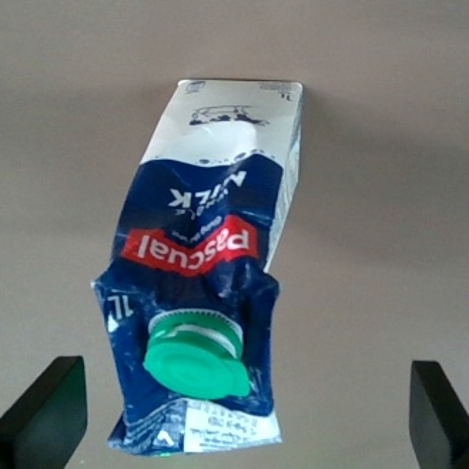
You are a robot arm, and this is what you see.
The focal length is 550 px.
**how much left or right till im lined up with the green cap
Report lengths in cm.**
left 1.9 cm

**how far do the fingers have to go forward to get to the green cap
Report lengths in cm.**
0.5 cm

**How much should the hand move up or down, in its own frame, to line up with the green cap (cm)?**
up 0.3 cm

